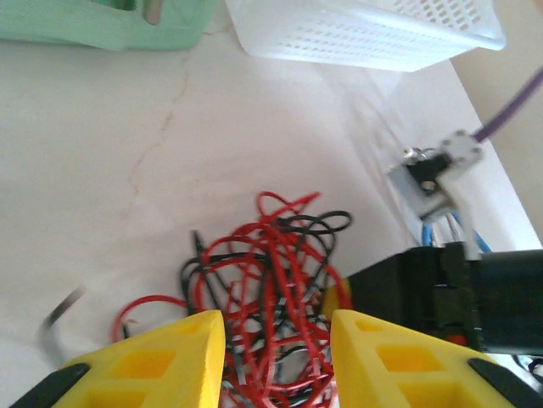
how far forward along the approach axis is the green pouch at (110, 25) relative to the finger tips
Only counting the approach direction, the green pouch at (110, 25) is forward of the fingertip plane by 14.7cm.
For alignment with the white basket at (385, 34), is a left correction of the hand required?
nope
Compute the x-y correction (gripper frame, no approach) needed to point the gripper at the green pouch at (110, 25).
To center the green pouch at (110, 25) on the tool axis, the gripper moves 9.6cm left and 8.2cm up.
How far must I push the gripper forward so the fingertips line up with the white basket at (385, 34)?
Ignoring sideways offset, the white basket at (385, 34) is ahead of the fingertips along the gripper's pointing direction by 25.4cm.
